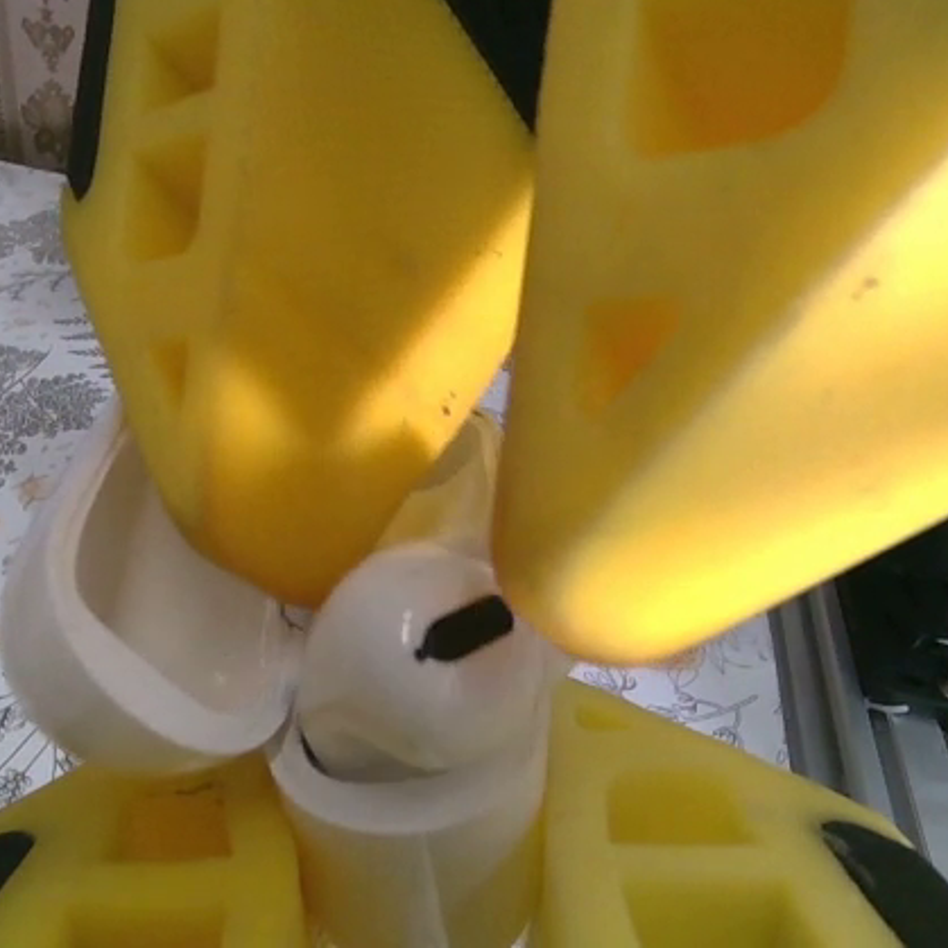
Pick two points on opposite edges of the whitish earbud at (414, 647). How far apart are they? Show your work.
True size ≈ 1.5 cm
Endpoints: (388, 550), (448, 768)
Size in the image = √((448 - 388)² + (768 - 550)²) = 226 px
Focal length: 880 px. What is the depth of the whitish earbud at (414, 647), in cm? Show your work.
Distance from the camera = focal length · true size / size in the image = 880 · 1.5 / 226 = 5.8 cm
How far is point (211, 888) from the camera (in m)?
0.06
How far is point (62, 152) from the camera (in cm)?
79.1
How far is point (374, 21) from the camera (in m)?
0.07
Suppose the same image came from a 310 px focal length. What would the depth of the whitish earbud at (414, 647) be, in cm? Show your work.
Distance from the camera = focal length · true size / size in the image = 310 · 1.5 / 226 = 2.1 cm
